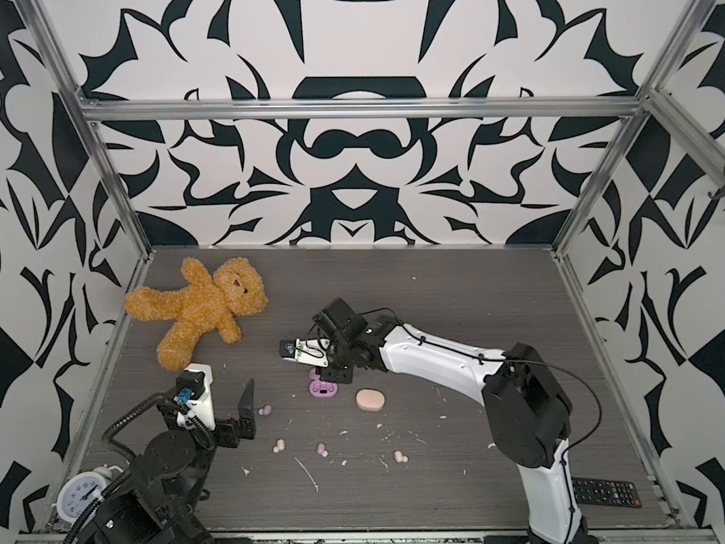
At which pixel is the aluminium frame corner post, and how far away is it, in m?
(591, 196), 1.128 m
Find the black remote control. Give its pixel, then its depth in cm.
(596, 491), 82.1 cm
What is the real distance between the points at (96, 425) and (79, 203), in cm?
48.3
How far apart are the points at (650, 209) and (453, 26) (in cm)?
56.9
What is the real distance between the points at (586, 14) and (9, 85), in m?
1.06
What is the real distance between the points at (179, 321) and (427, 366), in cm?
61.7
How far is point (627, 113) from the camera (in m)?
0.97
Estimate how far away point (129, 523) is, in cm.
51.6
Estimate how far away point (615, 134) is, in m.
1.01
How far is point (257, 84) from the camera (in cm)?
92.8
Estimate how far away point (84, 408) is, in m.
0.98
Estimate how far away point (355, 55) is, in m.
0.89
